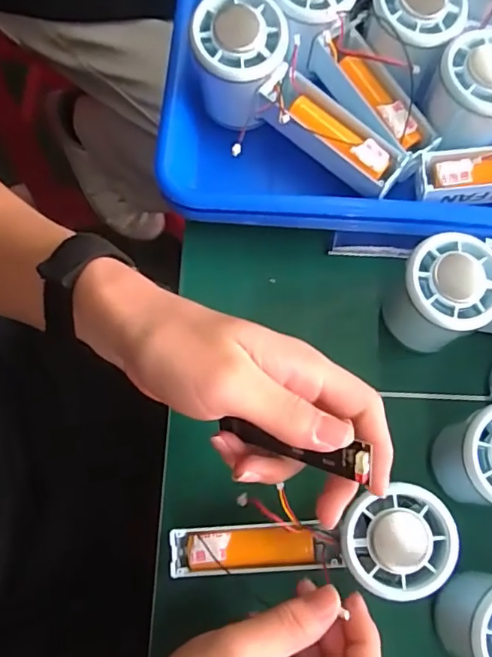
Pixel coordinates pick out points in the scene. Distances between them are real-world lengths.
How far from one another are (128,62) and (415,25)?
35.4 centimetres

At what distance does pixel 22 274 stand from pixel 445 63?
0.889 ft

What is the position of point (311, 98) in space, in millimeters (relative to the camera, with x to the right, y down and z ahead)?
(44, -137, 367)

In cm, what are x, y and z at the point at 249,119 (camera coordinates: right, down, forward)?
(0.6, -13.2, 39.1)

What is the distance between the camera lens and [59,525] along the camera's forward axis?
454 mm

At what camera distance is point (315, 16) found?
1.180 feet

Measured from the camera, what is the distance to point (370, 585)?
0.25 m

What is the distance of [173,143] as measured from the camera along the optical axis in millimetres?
373

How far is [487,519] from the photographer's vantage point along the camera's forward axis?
0.31 metres

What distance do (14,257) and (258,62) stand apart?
0.18m

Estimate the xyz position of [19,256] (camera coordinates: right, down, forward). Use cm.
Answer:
(-11.9, -3.3, 31.4)

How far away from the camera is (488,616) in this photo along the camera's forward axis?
0.799 feet

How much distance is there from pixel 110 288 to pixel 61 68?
507 millimetres

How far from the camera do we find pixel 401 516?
10.39 inches

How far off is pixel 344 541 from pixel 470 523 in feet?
0.34

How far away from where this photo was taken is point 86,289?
0.875 ft

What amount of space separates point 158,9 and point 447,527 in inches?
22.65

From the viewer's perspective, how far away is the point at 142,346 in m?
0.24
